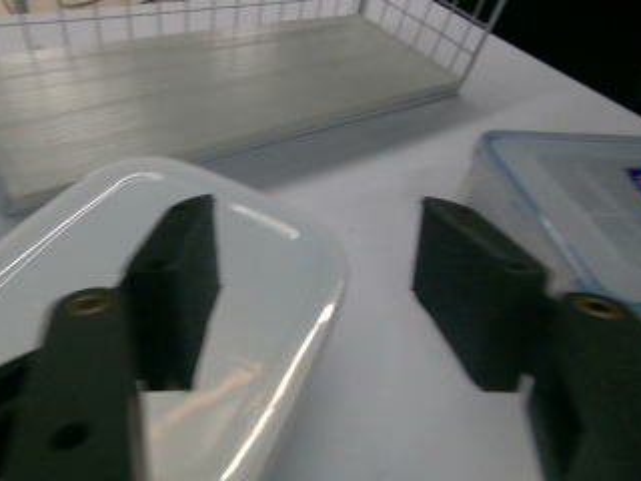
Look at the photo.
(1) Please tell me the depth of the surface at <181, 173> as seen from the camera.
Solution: 26.4 centimetres, roughly.
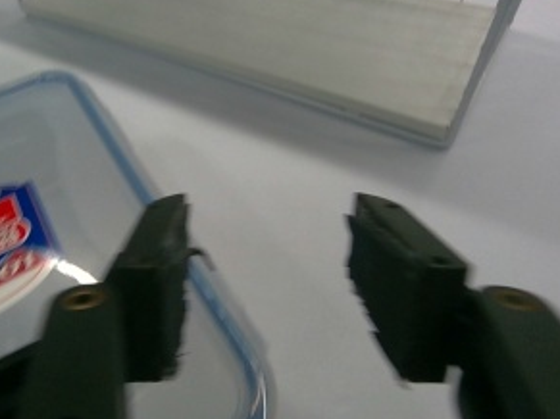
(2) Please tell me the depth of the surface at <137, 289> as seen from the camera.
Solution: 6.9 centimetres, roughly.
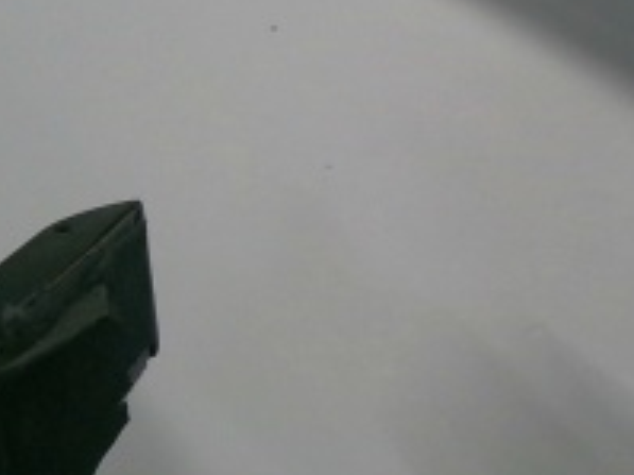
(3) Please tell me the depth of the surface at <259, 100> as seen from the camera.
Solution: 19.5 centimetres, roughly.
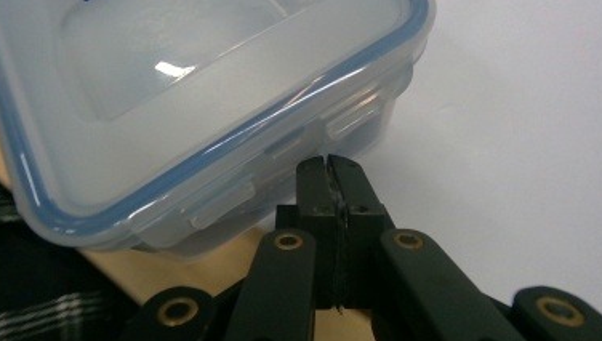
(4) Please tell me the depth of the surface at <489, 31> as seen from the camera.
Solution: 17.8 centimetres, roughly.
